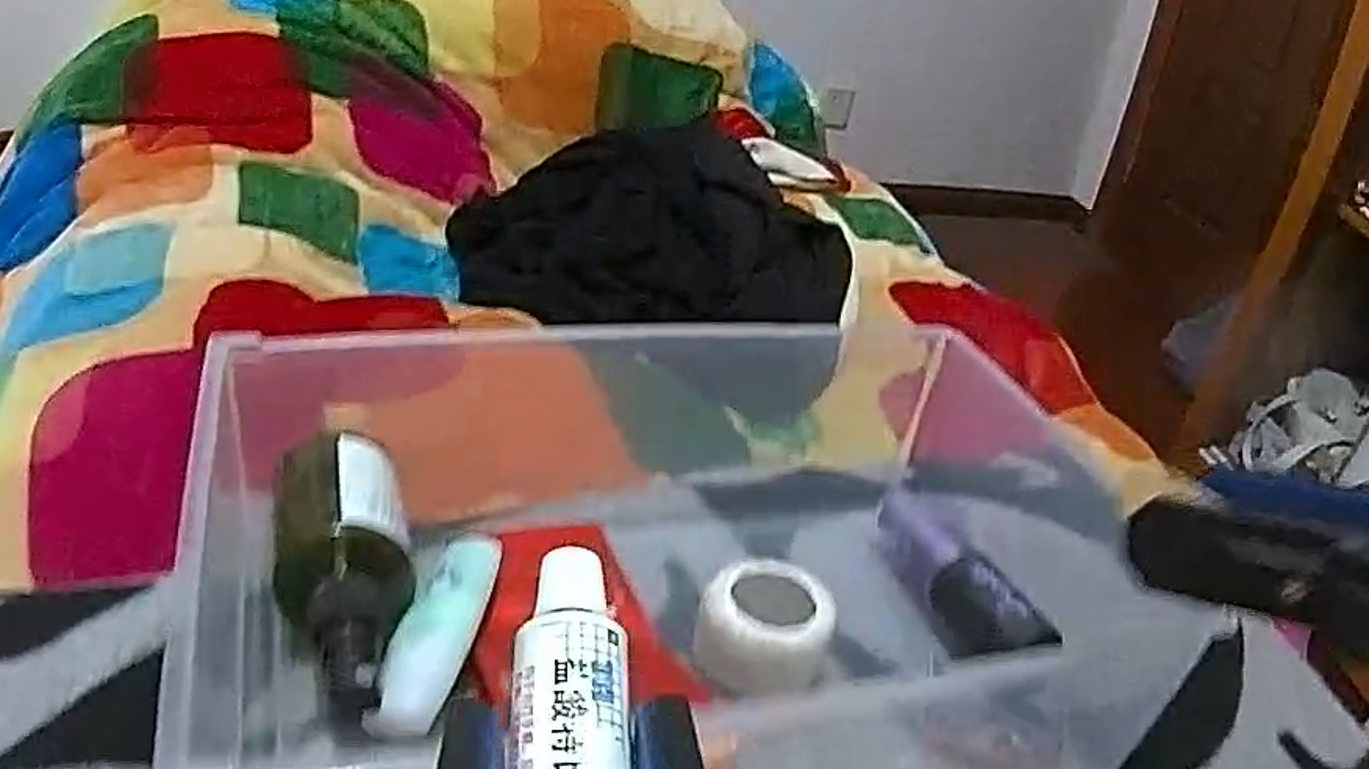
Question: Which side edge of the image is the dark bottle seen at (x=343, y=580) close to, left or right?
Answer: Left

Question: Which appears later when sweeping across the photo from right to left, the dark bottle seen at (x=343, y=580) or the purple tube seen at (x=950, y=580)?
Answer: The dark bottle

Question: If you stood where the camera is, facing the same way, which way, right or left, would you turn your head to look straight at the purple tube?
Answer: Right

